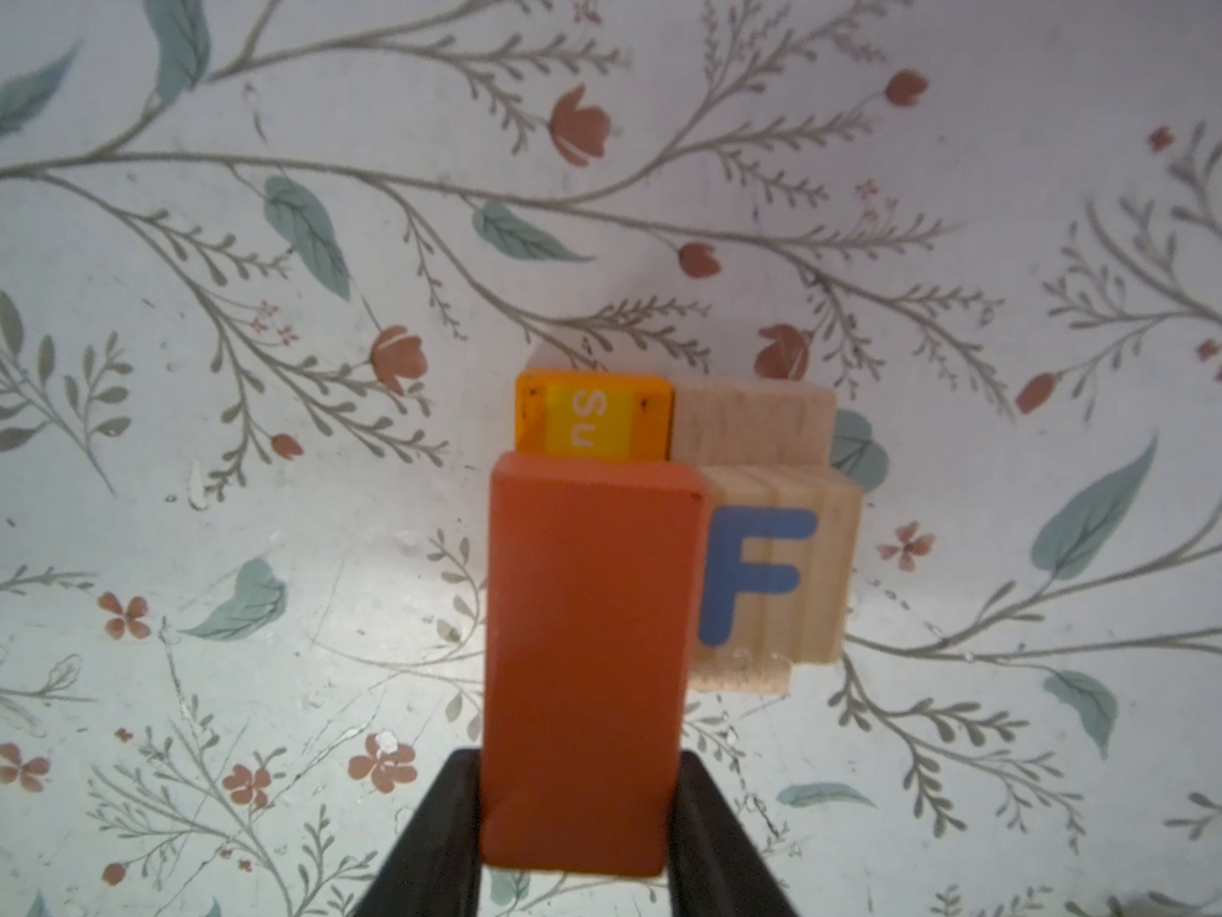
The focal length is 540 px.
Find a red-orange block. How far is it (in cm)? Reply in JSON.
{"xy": [598, 531], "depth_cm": 7.1}
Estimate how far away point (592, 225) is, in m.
0.104
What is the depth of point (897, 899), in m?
0.146
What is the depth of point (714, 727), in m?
0.133
